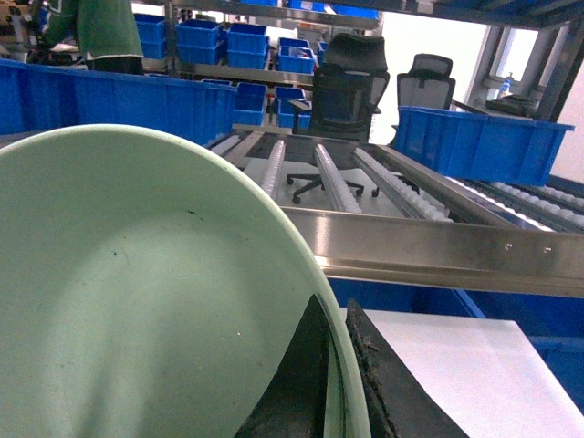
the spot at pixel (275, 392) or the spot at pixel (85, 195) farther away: spot at pixel (85, 195)
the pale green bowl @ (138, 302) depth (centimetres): 11.9
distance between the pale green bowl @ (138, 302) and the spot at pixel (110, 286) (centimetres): 1.1
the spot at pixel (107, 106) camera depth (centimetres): 93.9
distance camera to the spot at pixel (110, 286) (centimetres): 12.0
